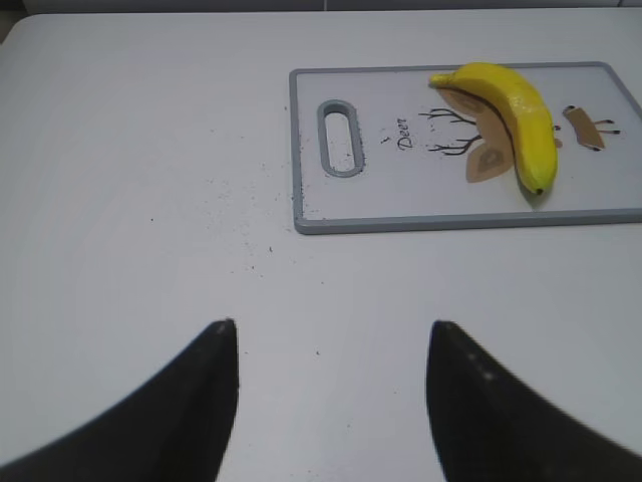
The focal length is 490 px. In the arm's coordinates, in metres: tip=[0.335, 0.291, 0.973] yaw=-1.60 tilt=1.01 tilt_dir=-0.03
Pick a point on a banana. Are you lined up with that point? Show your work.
Banana: at (516, 119)
Spot straight below the gripper: below the image
Offset right in the image ≈ 0.174 m
Offset up in the image ≈ 0.311 m
Image right, in the arm's axes = (cos(yaw), sin(yaw)) = (cos(-1.60), sin(-1.60)) = (-0.029, -1.000)
Image up, in the arm's axes = (-sin(yaw), cos(yaw)) = (1.000, -0.029)
Move = offset right × image right + offset up × image up = 0.174 × (-0.029, -1.000) + 0.311 × (1.000, -0.029) = (0.306, -0.183) m
New position = tip + move = (0.335, 0.291) + (0.306, -0.183) = (0.641, 0.108) m
Distance to move = √(0.306² + (-0.183)²) = 0.357 m
Lined up (within 0.02 m)? 0.357 ≥ 0.02, so no
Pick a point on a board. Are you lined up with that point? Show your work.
Board: at (301, 216)
Spot straight below the gripper: below the image
Offset right in the image ≈ -0.022 m
Offset up in the image ≈ 0.219 m
Image right, in the arm's axes = (cos(yaw), sin(yaw)) = (cos(-1.60), sin(-1.60)) = (-0.029, -1.000)
Image up, in the arm's axes = (-sin(yaw), cos(yaw)) = (1.000, -0.029)
Move = offset right × image right + offset up × image up = -0.022 × (-0.029, -1.000) + 0.219 × (1.000, -0.029) = (0.220, 0.016) m
New position = tip + move = (0.335, 0.291) + (0.220, 0.016) = (0.555, 0.307) m
Distance to move = √(0.220² + 0.016²) = 0.221 m
Lined up (within 0.02 m)? 0.221 ≥ 0.02, so no
